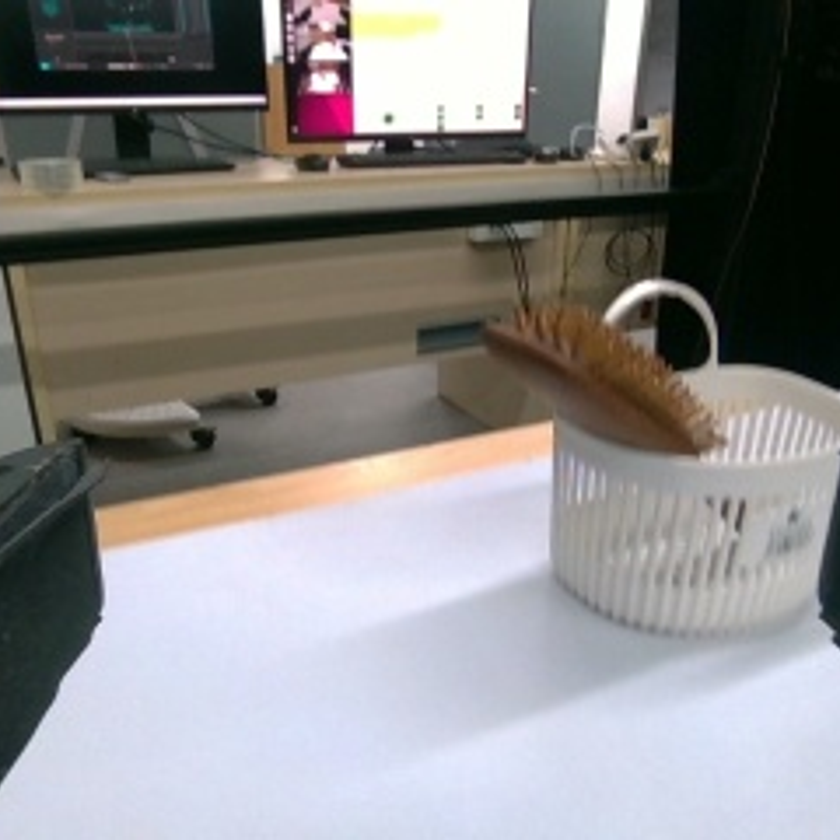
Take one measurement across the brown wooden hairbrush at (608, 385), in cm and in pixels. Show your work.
Real size ≈ 10.6 cm
Edge pixels: (516, 322), (703, 451)
Apparent size = √((703 − 516)² + (451 − 322)²) = 227 px
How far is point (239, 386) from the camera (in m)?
1.575
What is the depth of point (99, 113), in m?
1.654
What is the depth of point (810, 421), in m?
0.425
